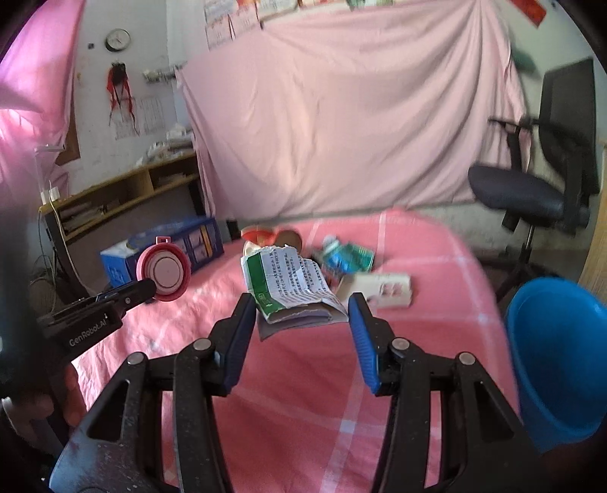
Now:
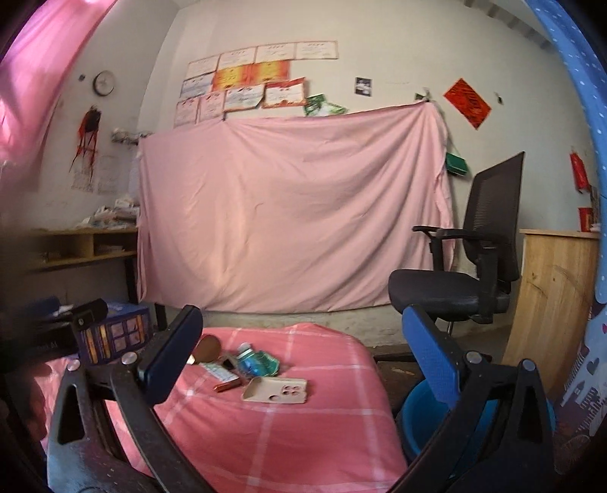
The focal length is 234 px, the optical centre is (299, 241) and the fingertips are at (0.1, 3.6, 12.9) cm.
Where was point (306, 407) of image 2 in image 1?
[412, 312]
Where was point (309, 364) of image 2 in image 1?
[408, 256]
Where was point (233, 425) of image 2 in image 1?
[323, 343]
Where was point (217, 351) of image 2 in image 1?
[299, 248]
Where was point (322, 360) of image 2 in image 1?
[421, 251]
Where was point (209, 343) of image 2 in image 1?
[289, 239]
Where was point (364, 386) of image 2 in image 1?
[474, 284]
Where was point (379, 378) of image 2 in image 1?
[485, 276]
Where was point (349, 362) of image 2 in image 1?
[452, 253]
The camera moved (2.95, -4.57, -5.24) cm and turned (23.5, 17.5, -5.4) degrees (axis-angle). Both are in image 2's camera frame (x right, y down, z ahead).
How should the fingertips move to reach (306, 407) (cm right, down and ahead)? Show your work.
Match in image 1: (412, 312)
Lens distortion: too large to triangulate
Depth ≈ 21.4 cm
Right of the camera ≈ 0.7 cm
Down from the camera ≈ 18.6 cm
Offset = (right, down, depth) − fingertips = (0.7, 18.6, 21.4) − (0.1, 3.6, 12.9) = (0.6, 15.0, 8.5) cm
Between the fingers? no
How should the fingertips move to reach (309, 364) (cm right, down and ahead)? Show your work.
Match in image 1: (408, 256)
Lens distortion: too large to triangulate
Depth ≈ 31.3 cm
Right of the camera ≈ 1.4 cm
Down from the camera ≈ 18.3 cm
Offset = (right, down, depth) − fingertips = (1.4, 18.3, 31.3) − (0.1, 3.6, 12.9) = (1.3, 14.7, 18.4) cm
Between the fingers? no
